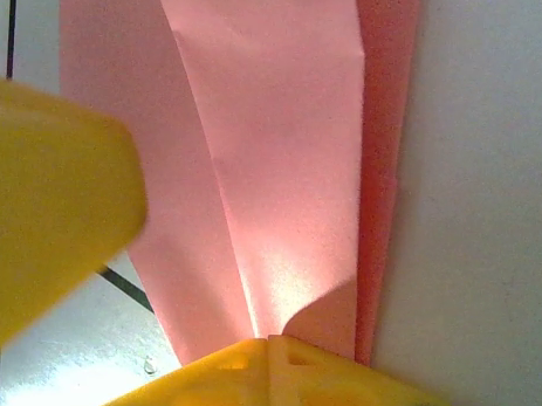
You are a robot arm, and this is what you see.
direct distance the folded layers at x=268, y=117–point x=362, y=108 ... 1.8 centimeters
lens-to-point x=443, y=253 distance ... 7.3 centimeters
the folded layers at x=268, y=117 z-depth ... 8.6 centimeters
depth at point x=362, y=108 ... 7.6 centimeters
